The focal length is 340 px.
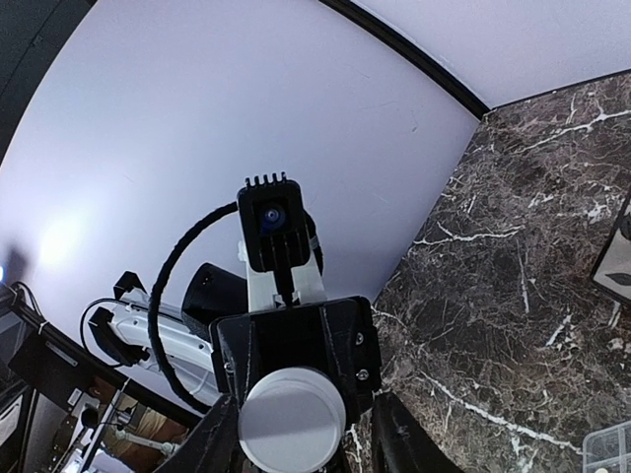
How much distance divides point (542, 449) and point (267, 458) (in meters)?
0.28

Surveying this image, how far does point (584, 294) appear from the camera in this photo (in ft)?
0.84

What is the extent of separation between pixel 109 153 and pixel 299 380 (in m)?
0.71

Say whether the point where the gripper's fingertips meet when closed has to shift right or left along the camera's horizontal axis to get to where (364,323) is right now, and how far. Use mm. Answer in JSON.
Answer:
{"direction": "right", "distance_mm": 32}

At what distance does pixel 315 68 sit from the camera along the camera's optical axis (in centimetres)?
66.4

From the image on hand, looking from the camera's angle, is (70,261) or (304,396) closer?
(304,396)

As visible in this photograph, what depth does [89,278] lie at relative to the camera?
651mm

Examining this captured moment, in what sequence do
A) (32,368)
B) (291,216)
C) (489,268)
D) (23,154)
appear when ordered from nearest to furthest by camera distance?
(291,216)
(489,268)
(23,154)
(32,368)

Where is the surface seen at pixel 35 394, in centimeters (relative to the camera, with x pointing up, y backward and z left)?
(-242.3, -364.4, 418.4)

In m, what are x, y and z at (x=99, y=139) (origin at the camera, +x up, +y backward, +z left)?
(0.212, -0.617, 0.448)

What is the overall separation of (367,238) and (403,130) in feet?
0.84

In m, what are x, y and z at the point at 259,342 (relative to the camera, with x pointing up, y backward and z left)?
(-0.059, -0.183, 0.026)

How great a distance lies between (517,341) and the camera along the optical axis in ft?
1.02

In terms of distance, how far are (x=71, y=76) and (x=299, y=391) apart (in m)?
0.84

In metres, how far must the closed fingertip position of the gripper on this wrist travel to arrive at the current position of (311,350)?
0.09

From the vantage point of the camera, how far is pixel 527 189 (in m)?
0.42

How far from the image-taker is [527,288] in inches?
13.27

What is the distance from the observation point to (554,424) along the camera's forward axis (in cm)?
21.2

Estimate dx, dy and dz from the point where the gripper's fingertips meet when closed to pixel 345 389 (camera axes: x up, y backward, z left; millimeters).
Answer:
(-7, -27, -15)

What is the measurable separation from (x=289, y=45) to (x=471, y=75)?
405 mm

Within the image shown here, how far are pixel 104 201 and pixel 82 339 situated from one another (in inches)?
13.29

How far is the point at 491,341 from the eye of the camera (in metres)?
0.35

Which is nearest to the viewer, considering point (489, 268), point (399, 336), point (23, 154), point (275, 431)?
point (275, 431)

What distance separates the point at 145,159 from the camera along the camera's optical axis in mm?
639

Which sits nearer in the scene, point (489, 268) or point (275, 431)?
point (275, 431)

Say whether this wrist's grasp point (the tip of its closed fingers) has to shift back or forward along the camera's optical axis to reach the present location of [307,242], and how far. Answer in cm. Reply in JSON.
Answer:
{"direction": "forward", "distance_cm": 9.7}

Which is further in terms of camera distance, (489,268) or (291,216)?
(489,268)
